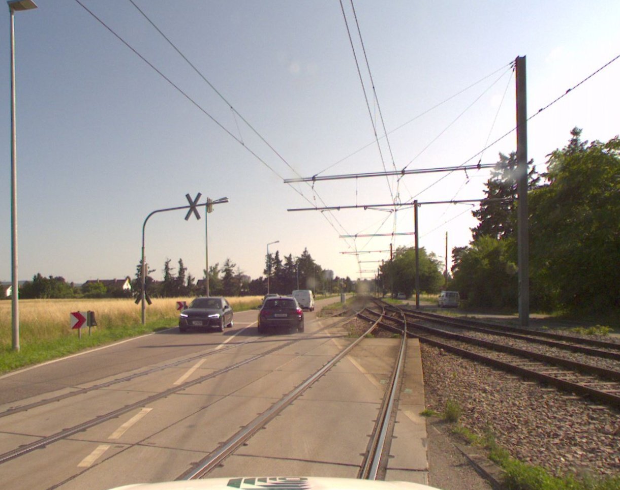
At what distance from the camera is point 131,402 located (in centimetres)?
674

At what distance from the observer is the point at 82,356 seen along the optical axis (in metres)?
11.4

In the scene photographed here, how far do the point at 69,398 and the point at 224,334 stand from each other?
1159cm

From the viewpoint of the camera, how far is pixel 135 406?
6.45 meters

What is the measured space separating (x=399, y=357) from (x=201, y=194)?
13119 millimetres

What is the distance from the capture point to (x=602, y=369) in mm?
10326

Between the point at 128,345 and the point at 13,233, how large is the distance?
478 centimetres

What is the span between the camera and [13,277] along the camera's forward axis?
11.4m

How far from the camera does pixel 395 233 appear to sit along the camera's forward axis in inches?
1996

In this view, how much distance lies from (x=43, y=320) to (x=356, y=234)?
38.5m

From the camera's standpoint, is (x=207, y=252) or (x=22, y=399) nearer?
(x=22, y=399)

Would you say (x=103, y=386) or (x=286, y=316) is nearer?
(x=103, y=386)

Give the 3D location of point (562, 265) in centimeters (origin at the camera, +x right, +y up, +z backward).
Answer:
(1424, -127, -3002)

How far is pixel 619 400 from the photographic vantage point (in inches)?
295

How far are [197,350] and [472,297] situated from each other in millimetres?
48933

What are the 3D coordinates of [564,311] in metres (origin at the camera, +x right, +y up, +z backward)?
(16.46, -4.46, -34.04)

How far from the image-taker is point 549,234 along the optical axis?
96.8ft

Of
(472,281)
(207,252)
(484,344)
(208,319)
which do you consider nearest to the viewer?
(484,344)

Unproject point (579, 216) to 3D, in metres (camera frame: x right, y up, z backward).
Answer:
(14.88, 1.46, -29.80)

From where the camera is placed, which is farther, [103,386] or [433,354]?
[433,354]

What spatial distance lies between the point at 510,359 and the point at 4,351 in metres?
12.4

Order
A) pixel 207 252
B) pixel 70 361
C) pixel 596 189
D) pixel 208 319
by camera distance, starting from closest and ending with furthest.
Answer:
pixel 70 361
pixel 208 319
pixel 596 189
pixel 207 252

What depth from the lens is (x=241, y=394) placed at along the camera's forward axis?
732 cm
